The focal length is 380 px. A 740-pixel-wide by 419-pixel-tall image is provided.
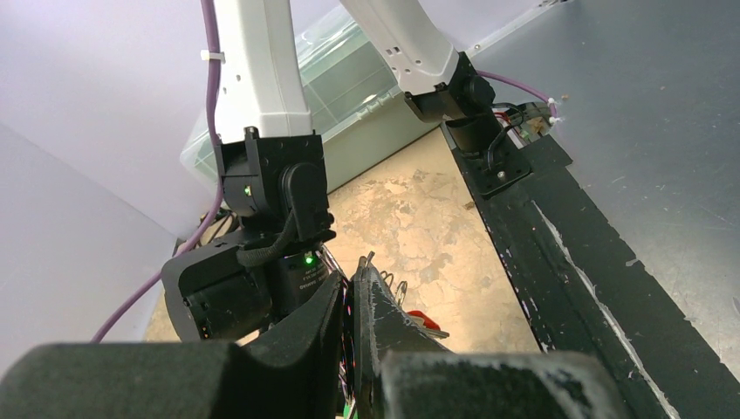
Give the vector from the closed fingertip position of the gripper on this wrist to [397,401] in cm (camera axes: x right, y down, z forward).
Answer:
(1.0, -0.9, -11.7)

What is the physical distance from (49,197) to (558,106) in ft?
3.133

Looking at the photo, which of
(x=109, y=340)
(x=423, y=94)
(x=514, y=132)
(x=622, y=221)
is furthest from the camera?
(x=109, y=340)

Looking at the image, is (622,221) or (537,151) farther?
(537,151)

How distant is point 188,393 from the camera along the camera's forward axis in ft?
0.101

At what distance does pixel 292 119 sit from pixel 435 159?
1.171ft

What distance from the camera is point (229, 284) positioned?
0.252 m

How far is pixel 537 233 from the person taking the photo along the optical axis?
0.410 metres

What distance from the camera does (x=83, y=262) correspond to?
29.70 inches

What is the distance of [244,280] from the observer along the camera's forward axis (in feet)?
0.849

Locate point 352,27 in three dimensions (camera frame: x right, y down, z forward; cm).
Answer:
(-3.2, -26.0, 52.4)

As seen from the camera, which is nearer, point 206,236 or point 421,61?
point 421,61

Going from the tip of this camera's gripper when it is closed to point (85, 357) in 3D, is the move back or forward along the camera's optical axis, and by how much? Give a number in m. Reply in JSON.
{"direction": "back", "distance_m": 0.115}

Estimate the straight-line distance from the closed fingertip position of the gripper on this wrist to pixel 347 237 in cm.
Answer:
44.6

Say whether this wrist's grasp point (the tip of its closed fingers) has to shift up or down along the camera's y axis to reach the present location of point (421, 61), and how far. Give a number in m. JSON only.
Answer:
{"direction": "up", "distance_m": 0.187}

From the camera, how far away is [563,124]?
483mm

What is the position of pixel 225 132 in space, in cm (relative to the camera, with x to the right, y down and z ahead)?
(-11.4, -6.1, 28.3)

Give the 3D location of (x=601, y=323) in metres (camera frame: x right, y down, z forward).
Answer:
(0.196, 0.096, 0.322)

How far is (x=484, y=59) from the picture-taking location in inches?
27.05

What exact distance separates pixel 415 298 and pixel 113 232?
2.479 ft

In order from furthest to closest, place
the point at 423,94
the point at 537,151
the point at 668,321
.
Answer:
the point at 537,151 → the point at 423,94 → the point at 668,321

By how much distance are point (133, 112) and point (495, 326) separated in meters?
0.796

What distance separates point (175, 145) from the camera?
820 mm

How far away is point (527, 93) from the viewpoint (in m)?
0.565

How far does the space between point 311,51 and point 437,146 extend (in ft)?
0.802

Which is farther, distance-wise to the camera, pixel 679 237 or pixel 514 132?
pixel 514 132

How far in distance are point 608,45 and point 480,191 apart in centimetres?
29.0
